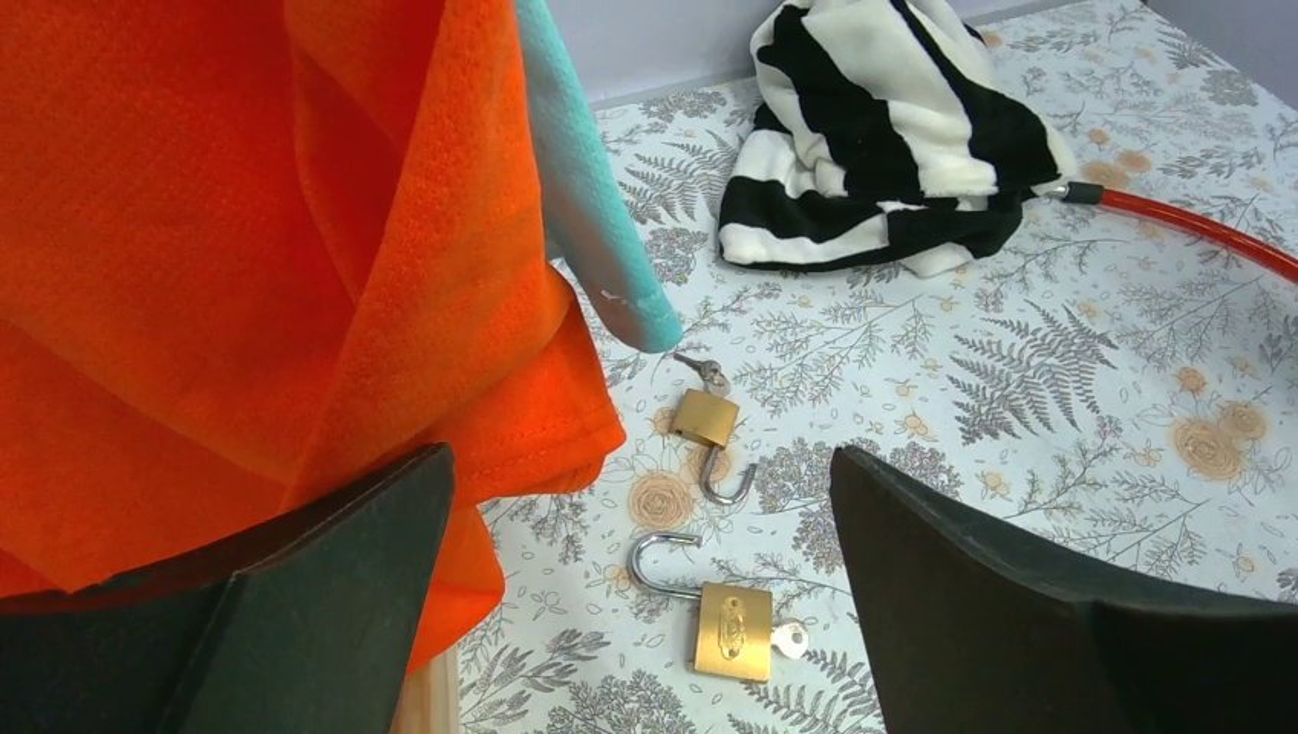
When the silver key at (790, 635) and the rectangular brass padlock at (704, 419) are compared by distance to the camera, the closer is the silver key.
